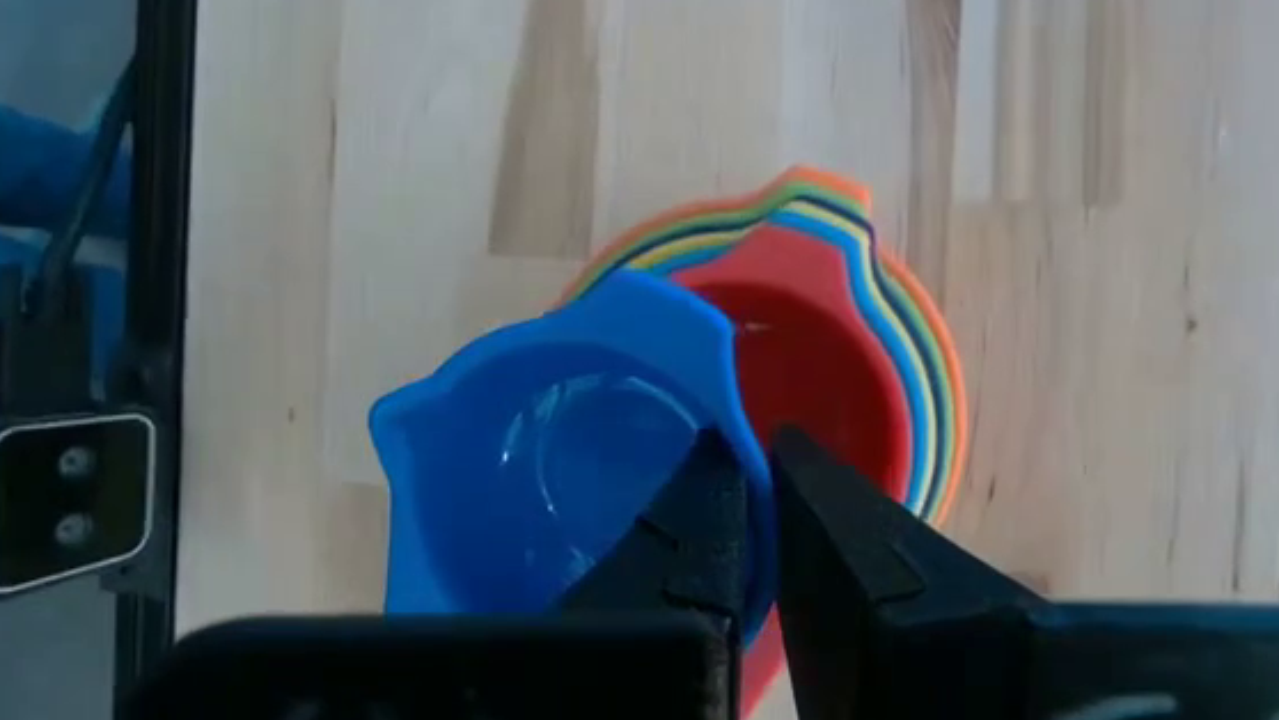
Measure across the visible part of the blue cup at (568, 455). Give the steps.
Actual span ≈ 5.2 cm
Edge pixels: (379, 455), (762, 455)
Apparent span = 762 − 379 = 383 px
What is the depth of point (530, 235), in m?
0.21
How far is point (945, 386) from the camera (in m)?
0.13
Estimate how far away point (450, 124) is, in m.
0.21
